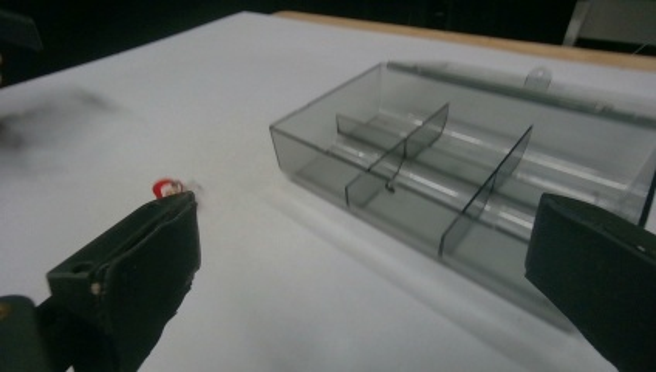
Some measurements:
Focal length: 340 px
- the box at (455,179) distance from lens: 220 mm
